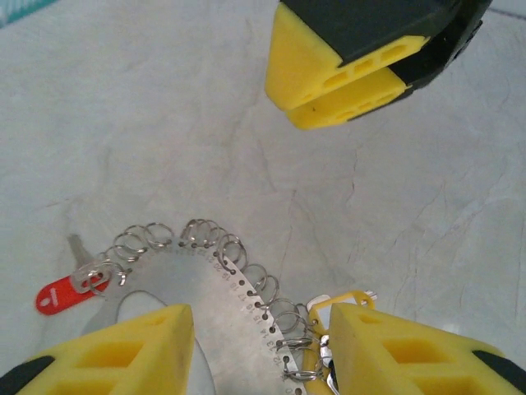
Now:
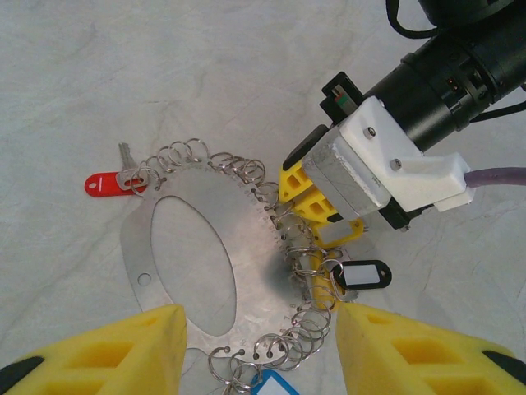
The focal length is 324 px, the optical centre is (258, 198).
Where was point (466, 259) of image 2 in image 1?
[449, 288]
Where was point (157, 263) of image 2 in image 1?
out of view
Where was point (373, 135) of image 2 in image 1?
moved
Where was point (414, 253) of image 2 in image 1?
[392, 300]
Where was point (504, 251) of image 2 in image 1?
[485, 264]
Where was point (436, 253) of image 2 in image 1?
[416, 291]
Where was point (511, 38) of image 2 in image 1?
moved
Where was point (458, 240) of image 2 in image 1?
[434, 268]
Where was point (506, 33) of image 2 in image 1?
moved
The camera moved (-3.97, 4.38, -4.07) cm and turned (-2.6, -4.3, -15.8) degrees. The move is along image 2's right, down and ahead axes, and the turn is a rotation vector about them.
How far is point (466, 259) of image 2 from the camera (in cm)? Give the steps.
Same point in image 1: (449, 288)
Lens distortion: small
Without the rotation = (449, 288) rotated by (2.6, 4.3, 15.8) degrees = (448, 329)
Disparity in y = 329 - 259 = 70 px
Pixels from centre = 329 - 198 = 131 px
Depth = (focal length * move down - pixels from centre * move ahead) / disparity = (324 * 4.38 - 131 * (-4.07)) / 70 = (1419.12 - (-533.17)) / 70 = 1952.29 / 70 = 27.9 cm
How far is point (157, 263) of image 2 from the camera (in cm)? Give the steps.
Same point in image 1: out of view, so can't triangulate
Estimated depth ~ 23.5 cm
